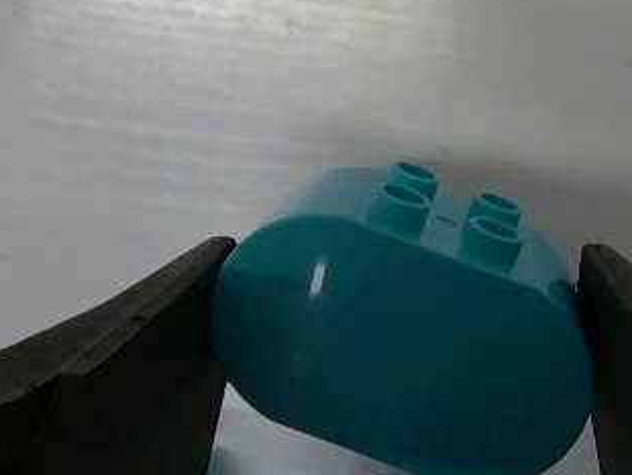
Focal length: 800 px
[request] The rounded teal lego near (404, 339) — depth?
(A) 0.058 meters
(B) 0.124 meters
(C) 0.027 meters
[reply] B
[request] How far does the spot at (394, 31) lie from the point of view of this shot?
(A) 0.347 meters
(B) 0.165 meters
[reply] B
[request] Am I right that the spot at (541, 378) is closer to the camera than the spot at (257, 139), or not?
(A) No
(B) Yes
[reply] B
